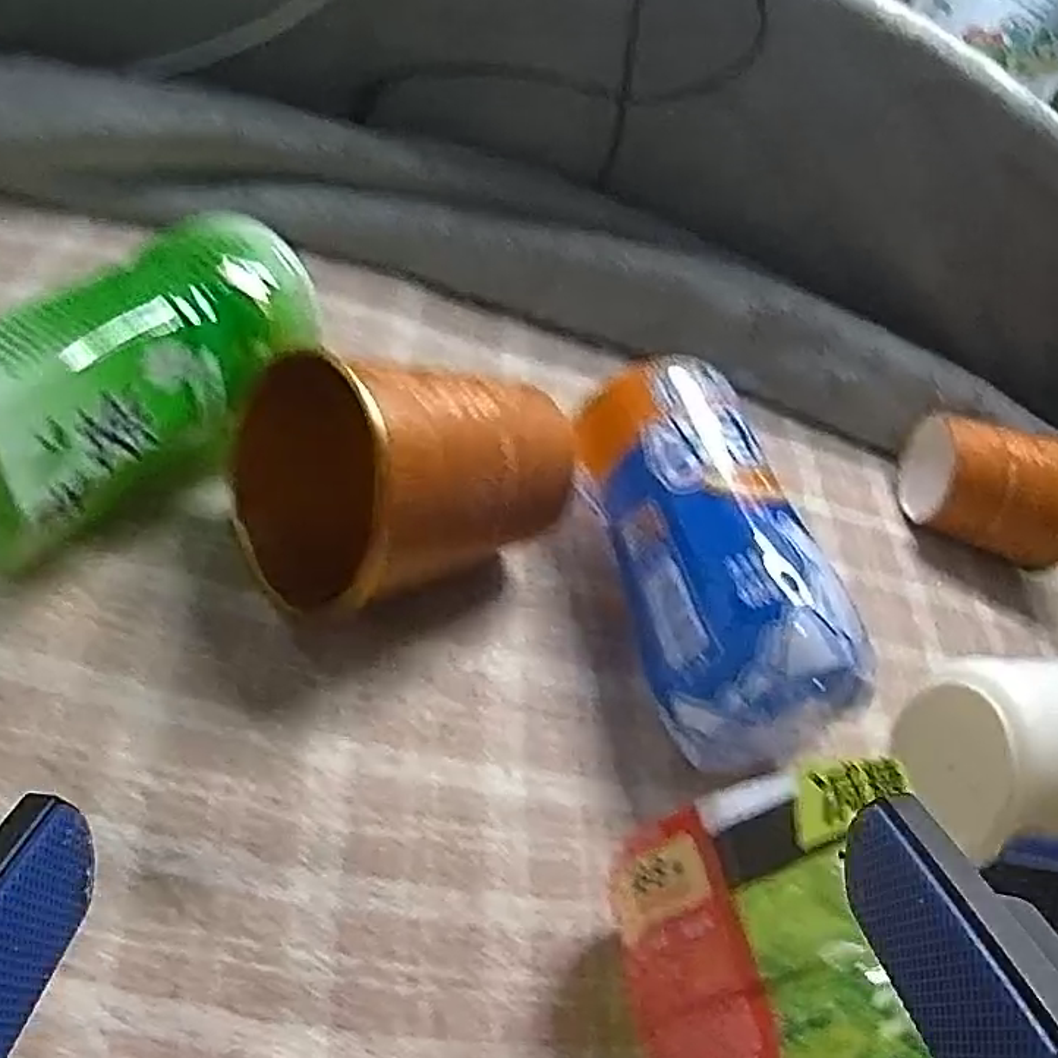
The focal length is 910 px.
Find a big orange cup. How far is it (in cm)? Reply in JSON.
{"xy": [394, 497], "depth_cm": 20.8}
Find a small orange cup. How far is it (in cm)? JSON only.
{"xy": [1003, 488], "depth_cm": 36.2}
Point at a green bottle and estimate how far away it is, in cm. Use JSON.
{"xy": [107, 403], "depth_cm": 20.6}
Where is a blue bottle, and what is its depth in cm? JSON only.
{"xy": [717, 563], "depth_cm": 24.1}
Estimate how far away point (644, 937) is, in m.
0.17
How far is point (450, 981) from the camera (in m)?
0.19
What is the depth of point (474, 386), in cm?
24.5
